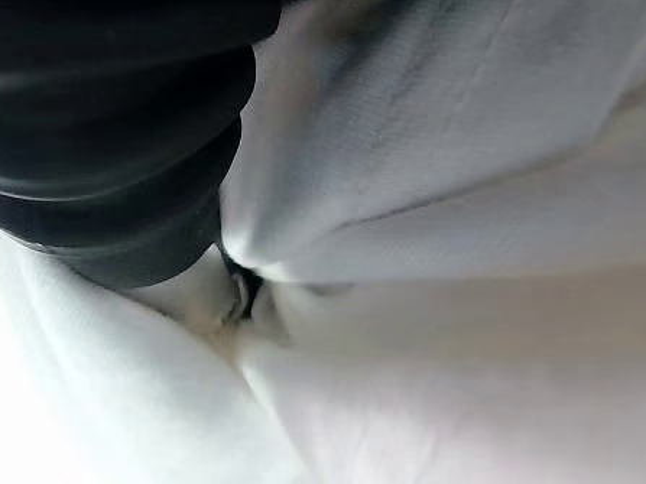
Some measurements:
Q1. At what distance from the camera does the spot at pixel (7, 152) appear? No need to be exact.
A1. 7 cm

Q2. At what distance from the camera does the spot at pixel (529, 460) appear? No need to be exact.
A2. 10 cm

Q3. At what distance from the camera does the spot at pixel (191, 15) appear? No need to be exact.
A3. 6 cm

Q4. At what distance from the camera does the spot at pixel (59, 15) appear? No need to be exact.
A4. 5 cm

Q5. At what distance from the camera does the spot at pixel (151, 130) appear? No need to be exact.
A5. 7 cm

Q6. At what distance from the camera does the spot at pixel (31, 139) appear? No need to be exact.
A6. 7 cm

